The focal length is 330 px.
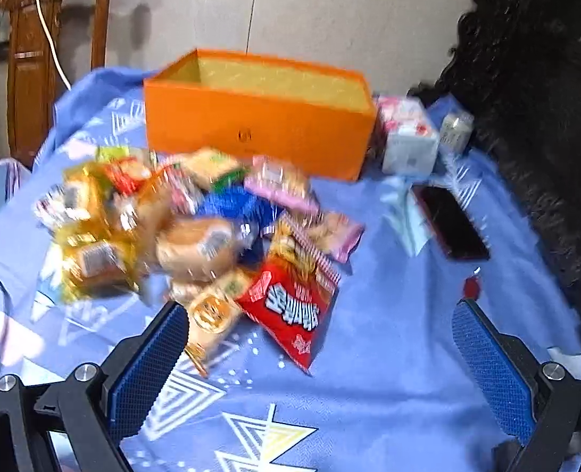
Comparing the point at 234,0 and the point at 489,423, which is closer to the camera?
the point at 489,423

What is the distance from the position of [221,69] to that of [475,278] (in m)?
0.572

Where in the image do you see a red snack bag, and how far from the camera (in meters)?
(291, 308), 0.265 meters

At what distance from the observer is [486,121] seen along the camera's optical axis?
577 millimetres

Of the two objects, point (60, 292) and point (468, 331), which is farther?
point (60, 292)

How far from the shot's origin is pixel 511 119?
1.697ft

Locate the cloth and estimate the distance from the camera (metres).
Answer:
(374, 380), 0.268 metres

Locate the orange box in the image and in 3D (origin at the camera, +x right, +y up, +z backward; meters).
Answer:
(257, 125), at (-0.047, 0.149, -0.428)

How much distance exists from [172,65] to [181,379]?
461mm

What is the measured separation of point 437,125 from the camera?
1.997 feet

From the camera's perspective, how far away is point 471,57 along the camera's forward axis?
0.525 meters

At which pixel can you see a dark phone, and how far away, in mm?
(451, 229), 428 mm

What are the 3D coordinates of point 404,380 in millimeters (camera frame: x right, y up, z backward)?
(101, -135, -269)

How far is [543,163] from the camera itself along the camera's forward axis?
41.7 centimetres

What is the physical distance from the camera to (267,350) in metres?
0.281

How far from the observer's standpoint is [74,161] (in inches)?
17.22

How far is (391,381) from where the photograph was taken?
268mm

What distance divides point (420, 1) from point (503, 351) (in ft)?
2.406

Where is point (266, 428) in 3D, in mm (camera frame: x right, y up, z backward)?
(-23, -154, -231)

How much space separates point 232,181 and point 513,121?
1.789 feet
